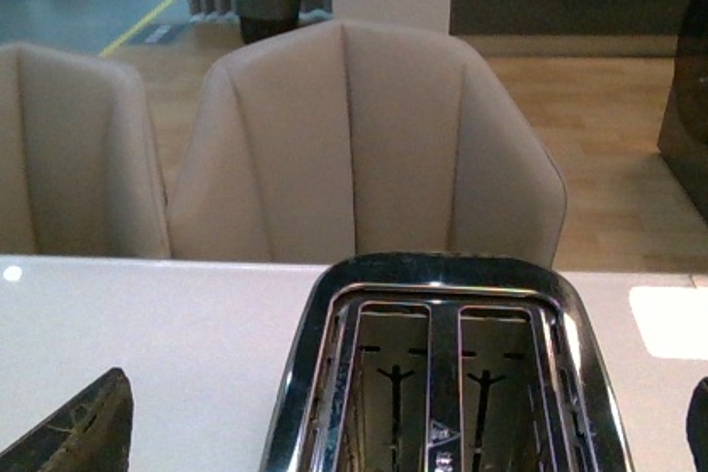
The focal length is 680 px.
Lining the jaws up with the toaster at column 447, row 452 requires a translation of 3.2 centimeters to the right and 15.0 centimeters down.
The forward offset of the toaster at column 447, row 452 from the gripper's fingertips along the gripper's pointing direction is 12.8 centimeters.
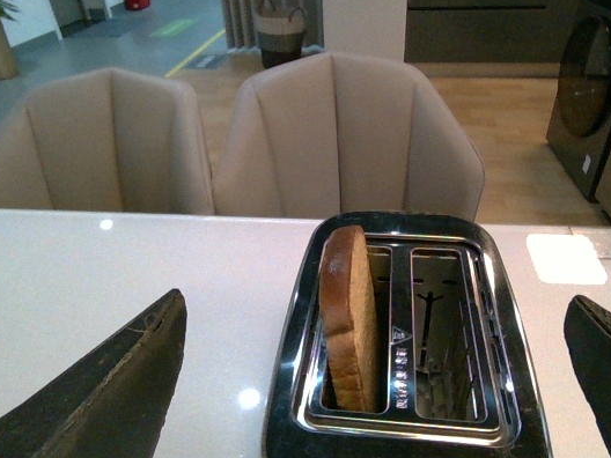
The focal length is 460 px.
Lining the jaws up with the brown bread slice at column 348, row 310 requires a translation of 0.1 centimeters to the left and 12.0 centimeters down.
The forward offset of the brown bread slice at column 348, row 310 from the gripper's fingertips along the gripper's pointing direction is 12.8 centimeters.
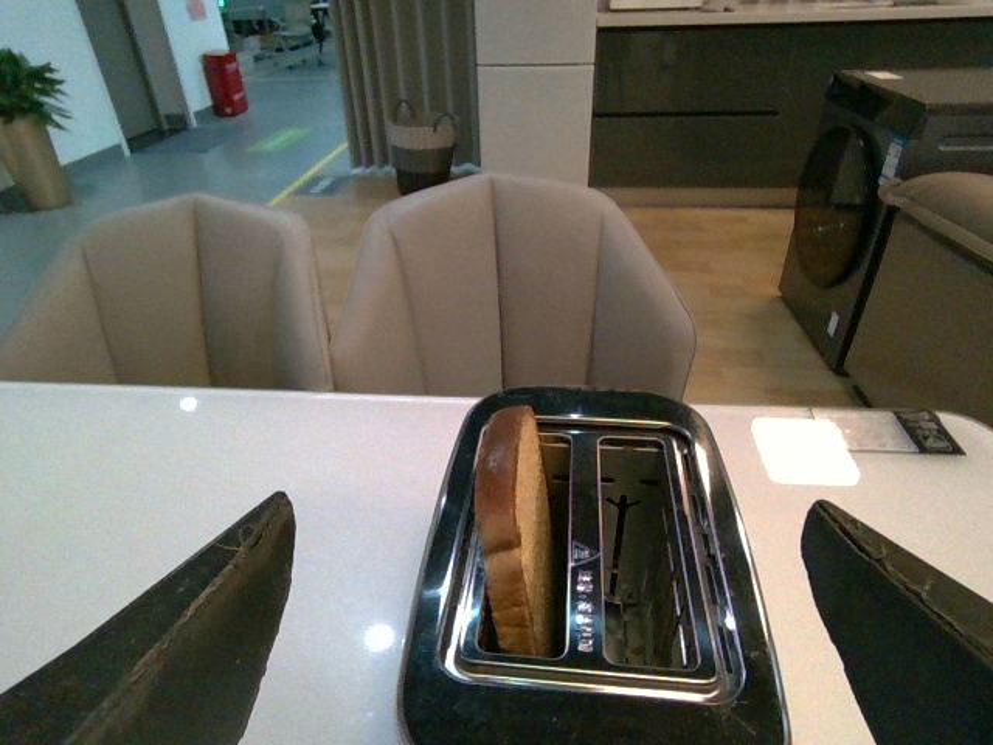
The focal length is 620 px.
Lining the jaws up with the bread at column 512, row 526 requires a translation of 0.1 centimeters to the left and 12.1 centimeters down.
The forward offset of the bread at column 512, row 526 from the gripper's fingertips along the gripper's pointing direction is 12.6 centimeters.
